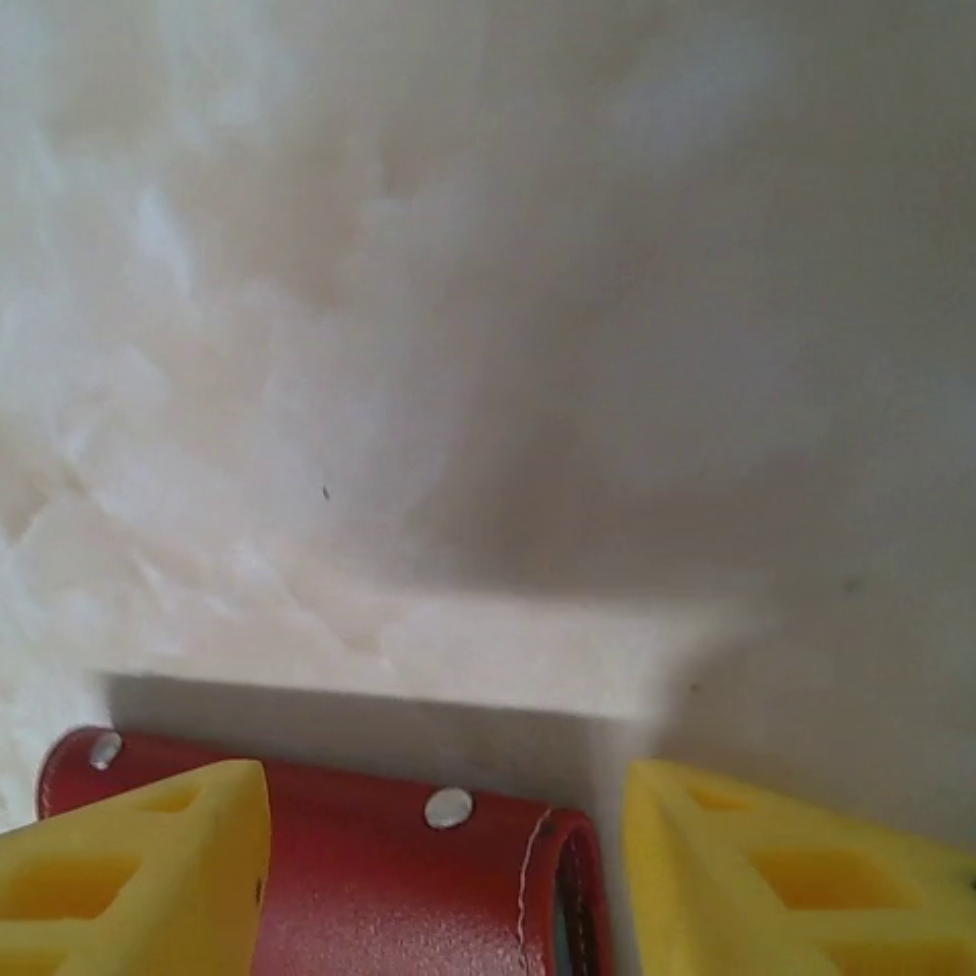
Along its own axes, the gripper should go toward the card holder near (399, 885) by 6mm to the left and 18mm down.
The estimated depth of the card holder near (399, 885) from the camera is 104mm.
